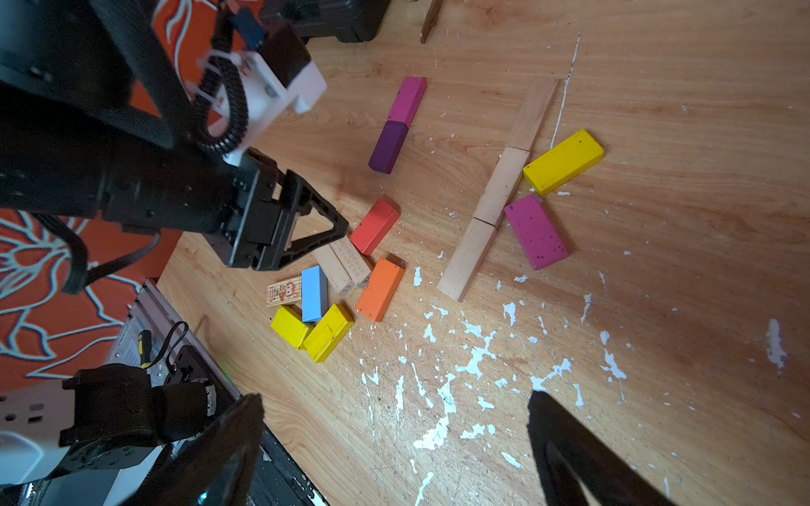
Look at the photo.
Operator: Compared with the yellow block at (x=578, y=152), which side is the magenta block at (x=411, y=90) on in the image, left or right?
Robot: left
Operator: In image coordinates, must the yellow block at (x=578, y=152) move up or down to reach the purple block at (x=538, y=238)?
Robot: down
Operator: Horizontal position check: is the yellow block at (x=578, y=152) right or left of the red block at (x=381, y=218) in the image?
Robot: right
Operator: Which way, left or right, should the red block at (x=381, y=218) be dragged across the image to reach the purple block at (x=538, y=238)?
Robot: right
